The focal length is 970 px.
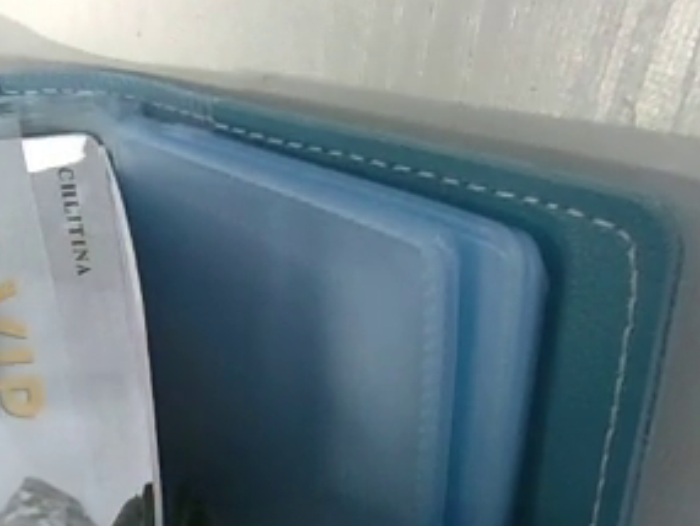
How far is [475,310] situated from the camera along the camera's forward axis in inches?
4.16

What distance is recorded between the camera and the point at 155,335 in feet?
0.47

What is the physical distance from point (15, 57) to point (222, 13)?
0.156 feet

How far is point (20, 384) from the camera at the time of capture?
154mm

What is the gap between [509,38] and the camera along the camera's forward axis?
0.10 m

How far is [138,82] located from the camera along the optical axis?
0.434 ft

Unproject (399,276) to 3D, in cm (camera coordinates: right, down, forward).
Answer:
(0.5, 0.2, 11.0)

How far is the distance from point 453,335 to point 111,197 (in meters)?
0.06

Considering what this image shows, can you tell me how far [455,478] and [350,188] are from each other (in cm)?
3.6

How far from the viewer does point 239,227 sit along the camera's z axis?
12.4 cm

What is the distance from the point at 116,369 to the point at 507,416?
0.233 ft

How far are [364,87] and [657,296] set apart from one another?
0.132ft

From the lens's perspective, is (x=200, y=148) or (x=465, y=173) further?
(x=200, y=148)

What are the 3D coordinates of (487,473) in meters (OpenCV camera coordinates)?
(0.016, 0.024, 0.112)

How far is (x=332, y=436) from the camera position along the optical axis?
12.7 centimetres

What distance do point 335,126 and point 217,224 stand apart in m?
0.02

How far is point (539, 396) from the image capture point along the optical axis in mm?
107

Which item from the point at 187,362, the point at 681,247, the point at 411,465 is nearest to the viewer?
the point at 681,247

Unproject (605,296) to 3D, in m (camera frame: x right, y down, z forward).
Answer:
(0.025, 0.004, 0.100)

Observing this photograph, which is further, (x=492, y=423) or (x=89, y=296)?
(x=89, y=296)

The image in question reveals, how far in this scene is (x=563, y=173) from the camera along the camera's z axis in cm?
10.2

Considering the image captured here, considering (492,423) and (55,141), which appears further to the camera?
(55,141)

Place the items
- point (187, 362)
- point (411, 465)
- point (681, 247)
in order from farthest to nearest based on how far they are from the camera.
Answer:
point (187, 362), point (411, 465), point (681, 247)
